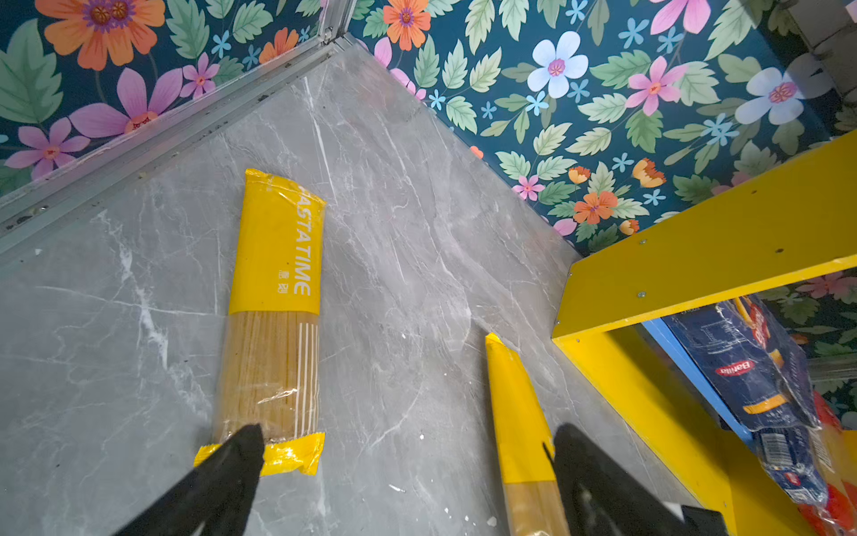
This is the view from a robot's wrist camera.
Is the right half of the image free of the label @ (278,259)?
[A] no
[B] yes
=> B
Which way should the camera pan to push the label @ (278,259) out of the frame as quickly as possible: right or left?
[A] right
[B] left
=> A
